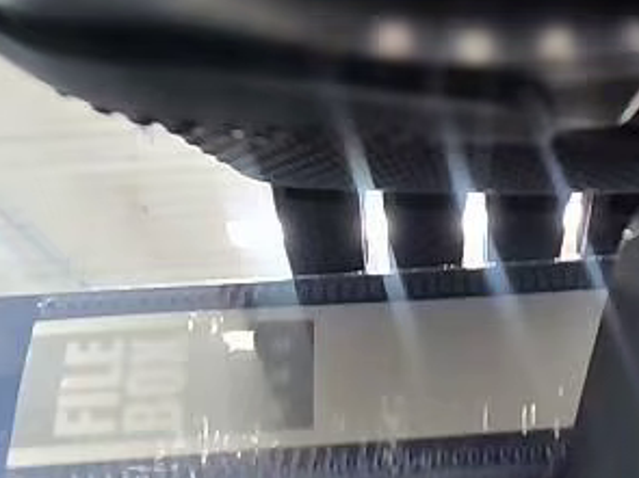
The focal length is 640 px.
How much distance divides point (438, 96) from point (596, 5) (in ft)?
0.042

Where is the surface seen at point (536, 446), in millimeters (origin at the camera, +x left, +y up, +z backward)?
(-24, -23, -67)

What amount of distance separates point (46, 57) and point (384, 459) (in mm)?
48

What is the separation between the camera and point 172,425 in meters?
0.081

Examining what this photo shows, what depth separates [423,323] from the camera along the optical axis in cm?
7.9

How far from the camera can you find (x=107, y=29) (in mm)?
54

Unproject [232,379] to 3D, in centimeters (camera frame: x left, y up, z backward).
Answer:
(1.1, -1.7, -8.2)

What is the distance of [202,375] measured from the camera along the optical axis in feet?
0.273

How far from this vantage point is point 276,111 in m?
0.057

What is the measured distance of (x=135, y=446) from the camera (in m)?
0.081

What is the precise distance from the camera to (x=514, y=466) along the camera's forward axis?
67 millimetres

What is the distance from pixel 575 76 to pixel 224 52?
0.084 feet

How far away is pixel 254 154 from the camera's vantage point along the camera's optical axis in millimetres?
74

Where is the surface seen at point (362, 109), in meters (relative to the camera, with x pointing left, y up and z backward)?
(-0.004, 0.010, -0.055)

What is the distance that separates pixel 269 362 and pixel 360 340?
0.038 feet

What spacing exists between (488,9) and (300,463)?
5.2 cm

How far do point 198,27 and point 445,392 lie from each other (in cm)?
4.4

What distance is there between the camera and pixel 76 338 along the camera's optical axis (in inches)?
3.57
